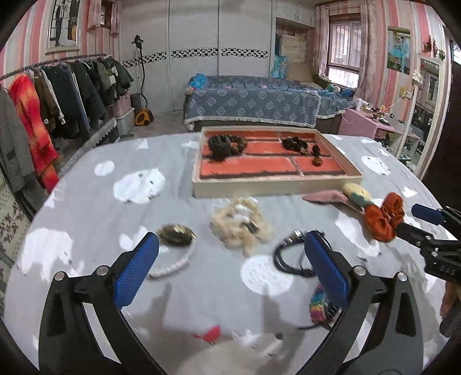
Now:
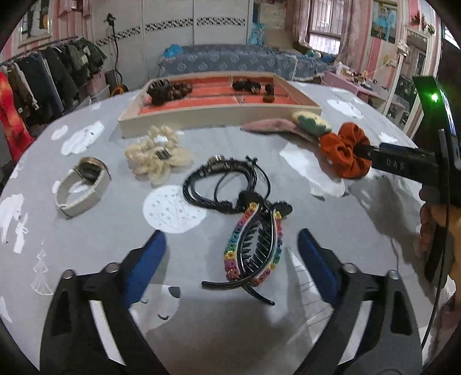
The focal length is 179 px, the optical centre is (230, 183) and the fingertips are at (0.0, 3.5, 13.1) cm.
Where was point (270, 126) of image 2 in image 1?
[328, 198]
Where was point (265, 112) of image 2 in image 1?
[322, 184]
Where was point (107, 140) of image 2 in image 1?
[176, 196]
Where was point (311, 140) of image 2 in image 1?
[356, 210]
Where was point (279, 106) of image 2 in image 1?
[332, 178]
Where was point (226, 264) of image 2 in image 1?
[313, 313]
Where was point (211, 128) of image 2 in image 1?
[279, 196]
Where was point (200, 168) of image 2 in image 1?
[284, 241]
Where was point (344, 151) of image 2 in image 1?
[382, 222]
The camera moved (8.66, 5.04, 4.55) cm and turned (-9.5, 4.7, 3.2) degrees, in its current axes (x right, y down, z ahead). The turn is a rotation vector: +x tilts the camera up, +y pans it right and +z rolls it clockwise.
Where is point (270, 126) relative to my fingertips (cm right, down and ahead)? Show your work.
In image 1: (328, 198)
Lens distortion: too large to triangulate
Estimated depth ≈ 23.6 cm
Right of the camera ≈ 5.7 cm
Down from the camera ≈ -8.0 cm
Offset = (right, down, depth) - fingertips = (5.7, -8.0, 23.6) - (0.0, 3.5, 13.1) = (5.7, -11.5, 10.5) cm
Is that point where the fingertips would close? no
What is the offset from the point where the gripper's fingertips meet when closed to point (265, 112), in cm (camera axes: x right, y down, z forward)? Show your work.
In image 1: (322, 184)
Lens distortion: too large to triangulate
Estimated depth ≈ 25.0 cm
Right of the camera ≈ 5.4 cm
Down from the camera ≈ -10.7 cm
Offset = (right, down, depth) - fingertips = (5.4, -10.7, 25.0) - (0.0, 3.5, 13.1) = (5.4, -14.2, 11.9) cm
Is that point where the fingertips would close? no
